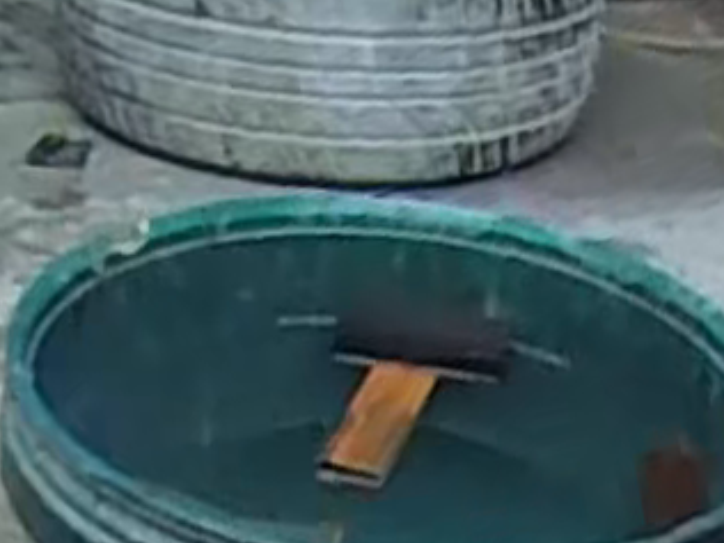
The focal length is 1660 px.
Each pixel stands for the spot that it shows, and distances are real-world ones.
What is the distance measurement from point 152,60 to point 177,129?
74mm

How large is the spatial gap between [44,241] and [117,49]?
263 mm

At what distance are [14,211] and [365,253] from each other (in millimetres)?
905

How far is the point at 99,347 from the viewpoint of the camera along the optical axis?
0.740m

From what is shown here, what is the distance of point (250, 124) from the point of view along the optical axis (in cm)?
168.7

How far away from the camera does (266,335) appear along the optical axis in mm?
800

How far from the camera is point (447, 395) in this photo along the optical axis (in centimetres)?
77.7

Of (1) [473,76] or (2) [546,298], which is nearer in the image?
(2) [546,298]

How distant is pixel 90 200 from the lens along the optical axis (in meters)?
1.694

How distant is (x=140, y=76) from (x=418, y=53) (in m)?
0.292

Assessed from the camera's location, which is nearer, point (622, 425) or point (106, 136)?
point (622, 425)

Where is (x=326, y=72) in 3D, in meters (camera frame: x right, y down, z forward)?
(-0.035, -0.198, 1.652)

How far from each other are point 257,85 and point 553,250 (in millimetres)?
922

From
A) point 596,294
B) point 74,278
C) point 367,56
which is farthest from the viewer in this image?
point 367,56

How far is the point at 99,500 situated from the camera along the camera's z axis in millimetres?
572

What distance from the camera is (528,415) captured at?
2.562 feet

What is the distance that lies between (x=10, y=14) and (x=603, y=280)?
1.582 m

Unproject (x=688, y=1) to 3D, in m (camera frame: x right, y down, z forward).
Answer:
(0.494, -0.409, 2.515)

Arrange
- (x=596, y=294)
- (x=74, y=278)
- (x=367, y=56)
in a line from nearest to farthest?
(x=74, y=278) → (x=596, y=294) → (x=367, y=56)

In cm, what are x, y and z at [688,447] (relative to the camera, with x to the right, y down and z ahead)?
(14.7, 7.9, 74.5)

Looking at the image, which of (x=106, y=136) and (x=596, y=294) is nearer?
(x=596, y=294)

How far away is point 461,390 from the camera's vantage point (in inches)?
30.56

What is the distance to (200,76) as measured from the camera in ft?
5.527
